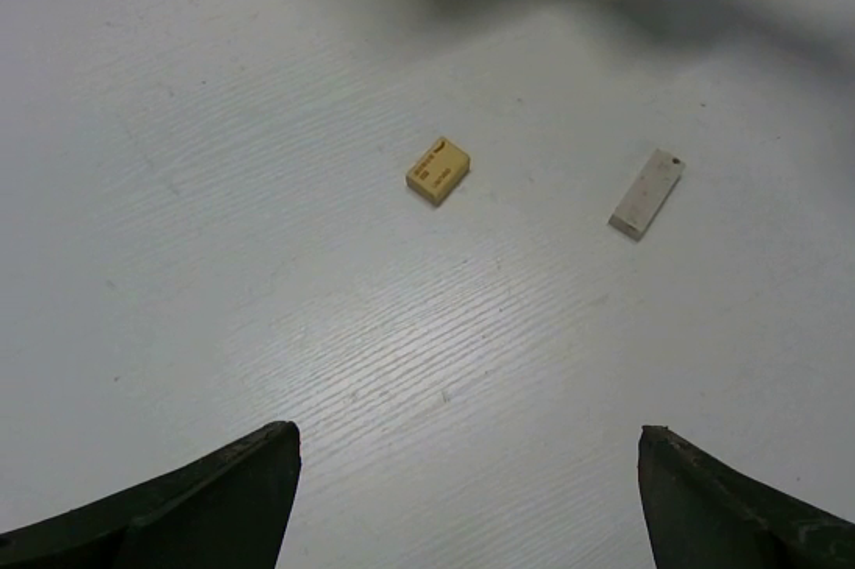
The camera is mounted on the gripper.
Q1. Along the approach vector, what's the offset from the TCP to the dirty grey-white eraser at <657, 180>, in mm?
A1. 233 mm ahead.

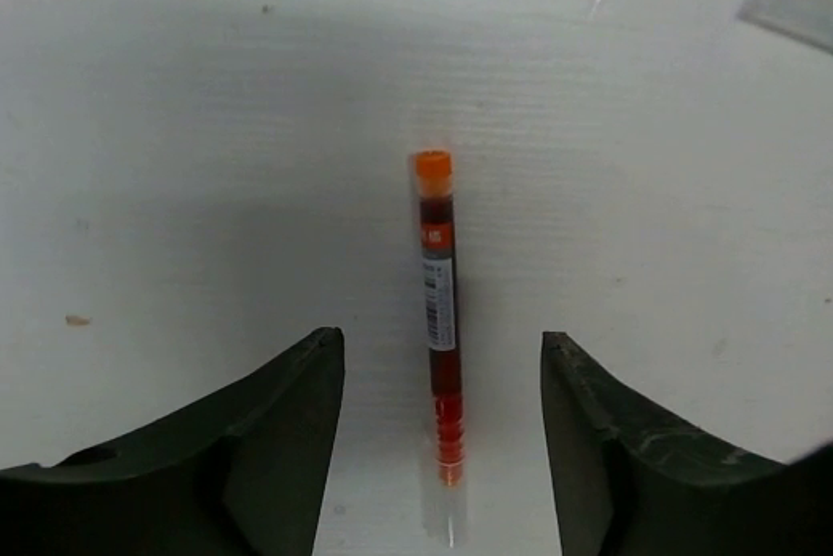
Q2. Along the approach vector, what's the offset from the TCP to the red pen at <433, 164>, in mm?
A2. 47 mm ahead.

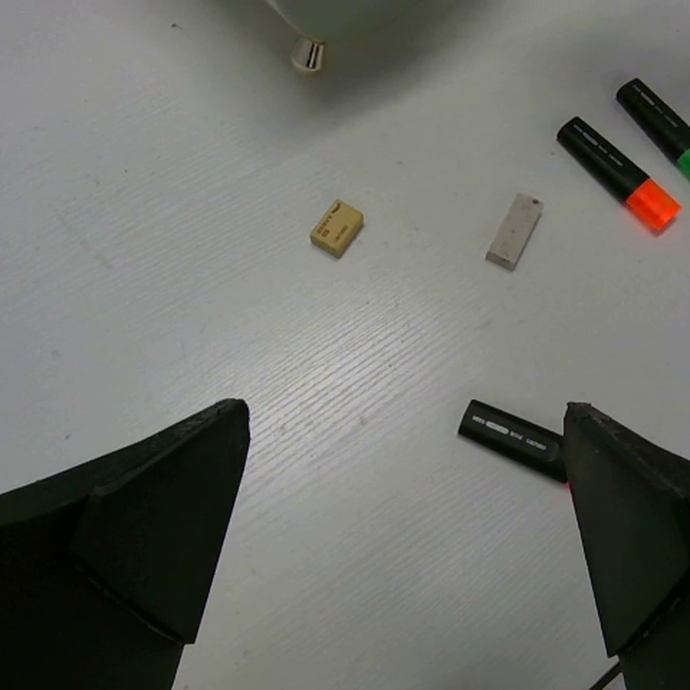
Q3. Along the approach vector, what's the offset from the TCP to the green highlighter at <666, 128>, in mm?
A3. 322 mm ahead.

